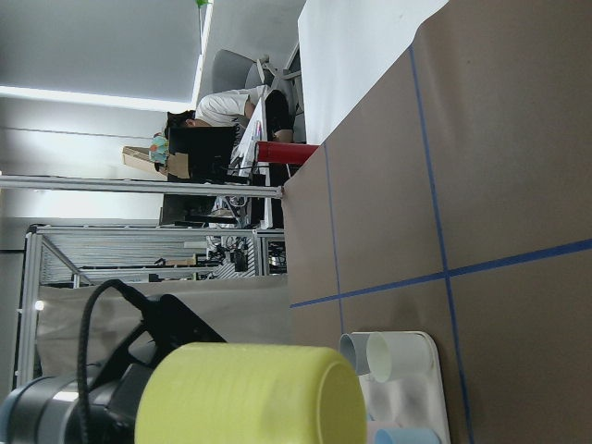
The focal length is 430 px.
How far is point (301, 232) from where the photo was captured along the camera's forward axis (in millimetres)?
1287

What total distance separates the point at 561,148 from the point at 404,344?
351mm

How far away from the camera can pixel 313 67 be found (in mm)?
1468

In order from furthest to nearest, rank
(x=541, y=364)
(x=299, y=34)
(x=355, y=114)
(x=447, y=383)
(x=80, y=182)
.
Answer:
(x=299, y=34)
(x=80, y=182)
(x=355, y=114)
(x=447, y=383)
(x=541, y=364)

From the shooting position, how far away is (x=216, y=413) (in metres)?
0.189

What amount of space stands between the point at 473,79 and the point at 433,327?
14.80 inches

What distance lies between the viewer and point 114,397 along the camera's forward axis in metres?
0.267

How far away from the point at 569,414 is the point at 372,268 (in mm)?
449

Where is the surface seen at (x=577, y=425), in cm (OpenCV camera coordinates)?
(29.2, 21.3, 44.2)

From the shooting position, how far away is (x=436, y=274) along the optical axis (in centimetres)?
67.0

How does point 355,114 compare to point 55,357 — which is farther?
point 55,357

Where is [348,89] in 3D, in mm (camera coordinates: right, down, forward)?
(144, -370, 1203)

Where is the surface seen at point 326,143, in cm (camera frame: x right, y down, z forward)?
(7.7, -19.7, 109.8)

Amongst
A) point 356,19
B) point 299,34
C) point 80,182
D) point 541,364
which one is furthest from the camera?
point 299,34

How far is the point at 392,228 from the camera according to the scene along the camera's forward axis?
794 millimetres

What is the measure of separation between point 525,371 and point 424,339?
0.595 ft

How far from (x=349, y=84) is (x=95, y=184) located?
0.798 meters

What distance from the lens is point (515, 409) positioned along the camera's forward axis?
51.9 centimetres

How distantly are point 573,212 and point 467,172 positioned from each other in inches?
6.78

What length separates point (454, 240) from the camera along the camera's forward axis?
2.061 ft

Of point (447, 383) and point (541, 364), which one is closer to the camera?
point (541, 364)

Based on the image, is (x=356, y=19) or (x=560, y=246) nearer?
(x=560, y=246)

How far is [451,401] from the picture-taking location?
63.1 cm
